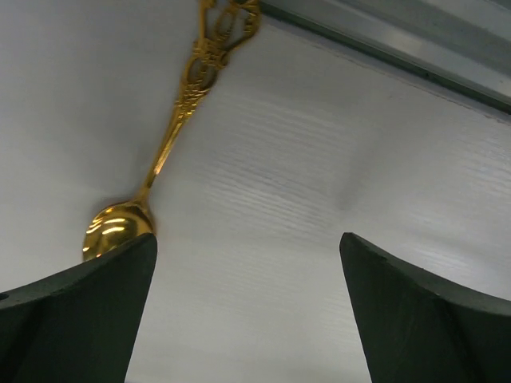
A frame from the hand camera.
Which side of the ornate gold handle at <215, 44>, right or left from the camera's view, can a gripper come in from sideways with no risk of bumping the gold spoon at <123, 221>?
right
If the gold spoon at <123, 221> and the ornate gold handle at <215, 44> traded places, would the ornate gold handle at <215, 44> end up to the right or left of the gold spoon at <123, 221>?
left
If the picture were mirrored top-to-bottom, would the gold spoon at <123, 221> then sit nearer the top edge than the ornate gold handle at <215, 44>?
yes
